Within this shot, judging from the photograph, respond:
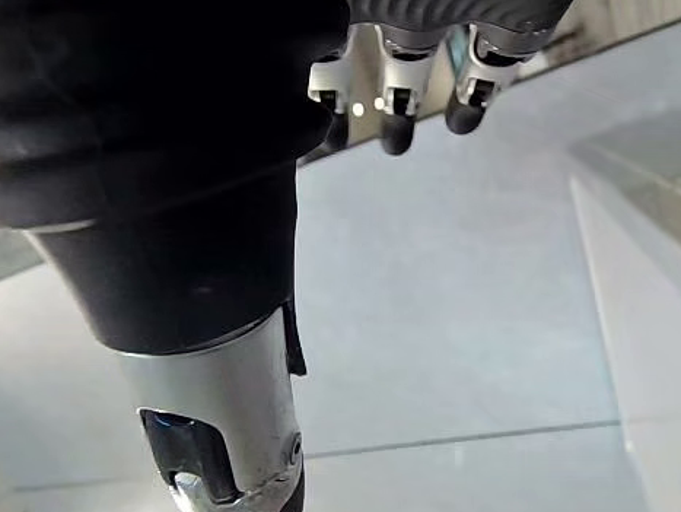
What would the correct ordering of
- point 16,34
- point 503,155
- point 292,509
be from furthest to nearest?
point 503,155
point 292,509
point 16,34

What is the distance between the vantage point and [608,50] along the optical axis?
0.52m

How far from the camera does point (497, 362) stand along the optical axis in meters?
0.69

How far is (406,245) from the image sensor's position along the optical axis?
674mm

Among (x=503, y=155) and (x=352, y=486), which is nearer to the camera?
(x=503, y=155)

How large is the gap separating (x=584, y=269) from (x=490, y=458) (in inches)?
14.72

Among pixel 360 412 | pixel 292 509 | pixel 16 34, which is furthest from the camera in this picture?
pixel 360 412

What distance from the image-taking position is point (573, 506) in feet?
2.42

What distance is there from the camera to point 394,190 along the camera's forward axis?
2.137ft

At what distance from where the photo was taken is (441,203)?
63.6 cm

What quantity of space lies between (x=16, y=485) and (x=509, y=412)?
113.9cm

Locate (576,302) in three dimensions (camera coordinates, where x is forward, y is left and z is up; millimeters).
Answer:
(624, -340, -67)

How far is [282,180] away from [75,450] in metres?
1.11

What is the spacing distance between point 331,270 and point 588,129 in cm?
41.4

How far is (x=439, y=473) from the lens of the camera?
79.0 centimetres

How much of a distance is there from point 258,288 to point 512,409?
75.2cm

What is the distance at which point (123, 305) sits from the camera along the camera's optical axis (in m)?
0.06

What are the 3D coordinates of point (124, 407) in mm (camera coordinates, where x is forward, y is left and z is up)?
(846, 410, -289)

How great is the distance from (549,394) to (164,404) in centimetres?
74.2

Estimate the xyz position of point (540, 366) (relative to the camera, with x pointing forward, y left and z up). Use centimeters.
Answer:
(67.8, -31.1, -17.2)

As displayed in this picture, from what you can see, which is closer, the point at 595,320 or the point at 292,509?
the point at 292,509

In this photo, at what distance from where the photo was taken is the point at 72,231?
5.8 cm

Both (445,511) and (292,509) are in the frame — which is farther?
(445,511)
